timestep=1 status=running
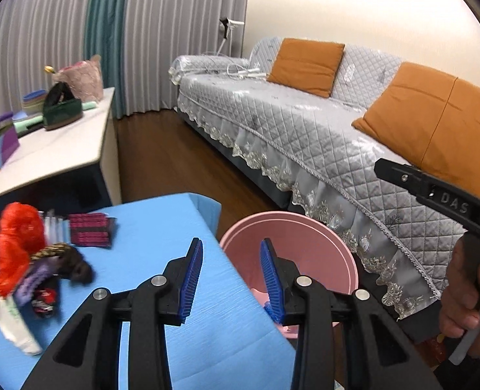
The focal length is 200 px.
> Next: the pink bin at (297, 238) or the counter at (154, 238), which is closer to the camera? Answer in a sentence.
That would be the counter.
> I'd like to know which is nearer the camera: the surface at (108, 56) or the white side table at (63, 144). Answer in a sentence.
The white side table at (63, 144) is closer.
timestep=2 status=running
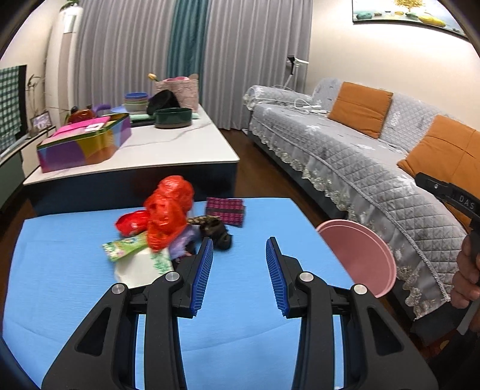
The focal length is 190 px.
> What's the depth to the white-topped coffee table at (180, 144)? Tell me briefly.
About 432 mm from the camera.
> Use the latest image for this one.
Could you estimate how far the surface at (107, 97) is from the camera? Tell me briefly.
About 1464 mm from the camera.
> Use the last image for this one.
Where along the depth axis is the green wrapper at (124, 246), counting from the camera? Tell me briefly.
Roughly 203 mm from the viewpoint.
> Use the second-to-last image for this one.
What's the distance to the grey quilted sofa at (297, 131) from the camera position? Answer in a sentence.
It's 563 mm away.
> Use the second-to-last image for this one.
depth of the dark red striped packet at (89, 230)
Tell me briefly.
Depth: 231 mm.
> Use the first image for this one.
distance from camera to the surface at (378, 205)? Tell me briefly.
Roughly 393 mm.
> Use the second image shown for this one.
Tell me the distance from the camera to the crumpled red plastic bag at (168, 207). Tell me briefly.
230 mm.
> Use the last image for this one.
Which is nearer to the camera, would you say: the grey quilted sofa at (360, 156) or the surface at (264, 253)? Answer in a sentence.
The nearer one is the surface at (264, 253).
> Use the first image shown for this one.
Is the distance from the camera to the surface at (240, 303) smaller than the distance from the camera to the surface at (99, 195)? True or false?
True
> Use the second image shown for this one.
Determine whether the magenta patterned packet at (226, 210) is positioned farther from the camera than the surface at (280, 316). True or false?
True
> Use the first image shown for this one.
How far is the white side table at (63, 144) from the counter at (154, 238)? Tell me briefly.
roughly 290 mm
